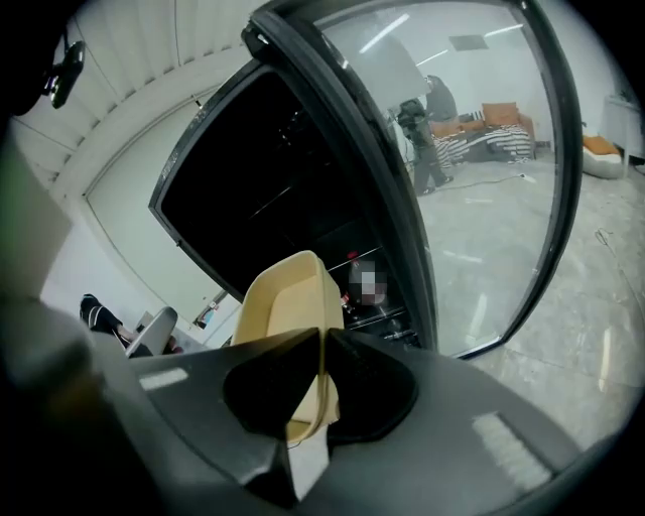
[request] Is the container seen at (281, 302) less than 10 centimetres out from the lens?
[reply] No
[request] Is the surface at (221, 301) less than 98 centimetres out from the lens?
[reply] No
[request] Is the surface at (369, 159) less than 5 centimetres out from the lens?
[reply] No
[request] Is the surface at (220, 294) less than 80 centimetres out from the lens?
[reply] No
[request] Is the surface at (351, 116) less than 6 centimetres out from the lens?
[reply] No
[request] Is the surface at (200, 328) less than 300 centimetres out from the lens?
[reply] Yes
